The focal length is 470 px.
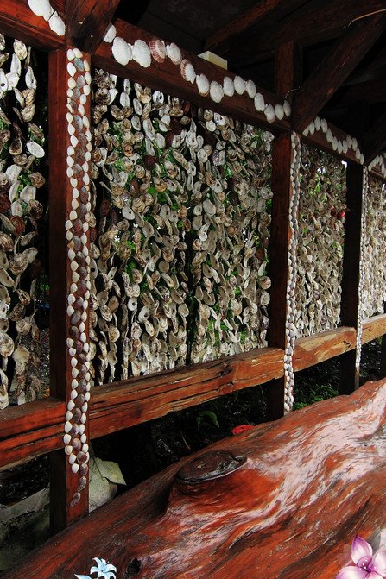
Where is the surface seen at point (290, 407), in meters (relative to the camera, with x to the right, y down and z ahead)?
(0.76, 0.92, 3.67)

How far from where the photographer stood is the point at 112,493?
2.64 m

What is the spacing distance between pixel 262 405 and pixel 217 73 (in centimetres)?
343

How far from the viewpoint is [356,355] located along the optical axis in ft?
16.1

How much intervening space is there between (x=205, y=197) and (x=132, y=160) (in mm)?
639

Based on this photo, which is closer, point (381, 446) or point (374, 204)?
point (381, 446)

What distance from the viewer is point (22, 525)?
8.55ft

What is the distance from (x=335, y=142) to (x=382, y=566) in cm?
368

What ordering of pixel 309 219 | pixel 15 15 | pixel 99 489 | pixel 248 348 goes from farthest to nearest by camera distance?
pixel 309 219 → pixel 248 348 → pixel 99 489 → pixel 15 15

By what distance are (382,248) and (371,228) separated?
546 millimetres

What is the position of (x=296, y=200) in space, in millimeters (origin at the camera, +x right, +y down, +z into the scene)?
(773, -667, 3539)

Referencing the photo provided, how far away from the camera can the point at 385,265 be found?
6.22 m

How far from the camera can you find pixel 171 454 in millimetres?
3532

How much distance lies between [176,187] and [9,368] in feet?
4.38

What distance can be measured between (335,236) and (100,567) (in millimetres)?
4023

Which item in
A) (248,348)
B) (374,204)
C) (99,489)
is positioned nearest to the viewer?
(99,489)

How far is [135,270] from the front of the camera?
8.07 ft

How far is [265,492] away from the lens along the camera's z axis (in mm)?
1485

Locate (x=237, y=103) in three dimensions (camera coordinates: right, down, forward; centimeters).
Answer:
(27, -114, 289)

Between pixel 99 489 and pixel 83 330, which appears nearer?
pixel 83 330

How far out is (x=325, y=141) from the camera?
13.3 feet

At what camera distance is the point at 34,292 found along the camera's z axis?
2019mm

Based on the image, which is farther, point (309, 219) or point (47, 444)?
point (309, 219)
